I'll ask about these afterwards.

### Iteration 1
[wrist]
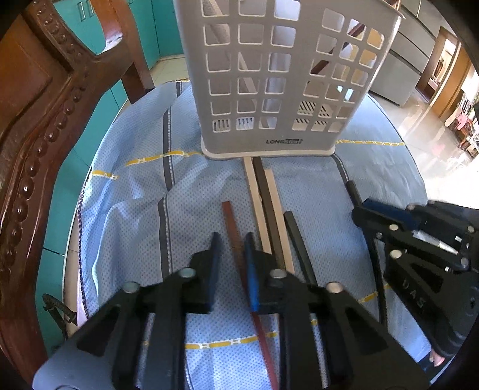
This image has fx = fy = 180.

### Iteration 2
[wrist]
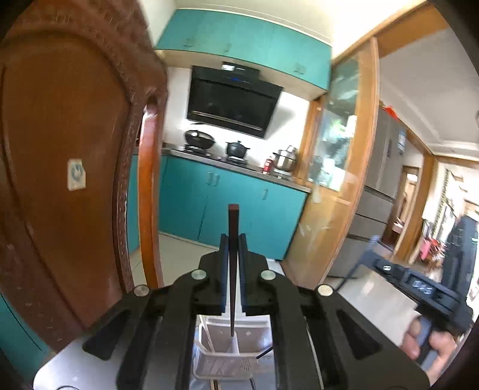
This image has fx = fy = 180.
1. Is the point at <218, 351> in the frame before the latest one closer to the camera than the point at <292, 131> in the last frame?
yep
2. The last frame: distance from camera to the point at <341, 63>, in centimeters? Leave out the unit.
122.9
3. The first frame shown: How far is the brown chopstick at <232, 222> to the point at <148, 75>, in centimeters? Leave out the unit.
22.8
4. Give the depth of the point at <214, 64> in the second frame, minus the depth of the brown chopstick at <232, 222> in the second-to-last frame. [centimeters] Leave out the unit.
144.6
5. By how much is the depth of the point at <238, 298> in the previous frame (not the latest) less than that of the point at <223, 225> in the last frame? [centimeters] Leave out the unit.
147.5
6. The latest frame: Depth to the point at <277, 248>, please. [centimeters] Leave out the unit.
164.3
